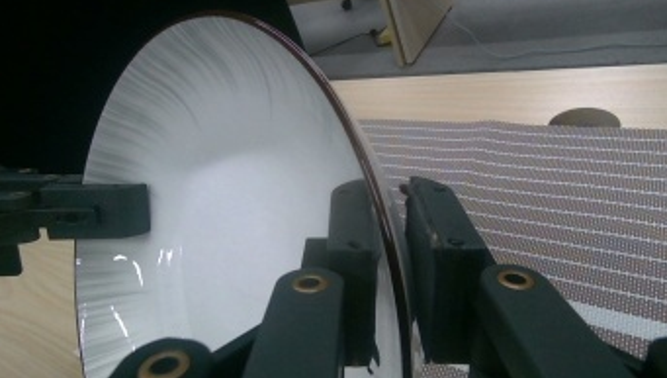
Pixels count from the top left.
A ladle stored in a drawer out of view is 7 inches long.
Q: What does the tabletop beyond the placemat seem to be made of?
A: It seems to be made of light-coloured wood or a wood-look laminate.
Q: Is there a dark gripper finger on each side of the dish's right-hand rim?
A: Yes, one on each side.
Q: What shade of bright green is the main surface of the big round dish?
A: The dish isn't green; its main surface is white.
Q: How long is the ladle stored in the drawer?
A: The ladle is 7 inches long.
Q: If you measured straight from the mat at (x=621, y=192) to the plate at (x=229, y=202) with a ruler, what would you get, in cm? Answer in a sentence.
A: The direct distance between the mat at (x=621, y=192) and the plate at (x=229, y=202) works out to 24.7 centimetres.
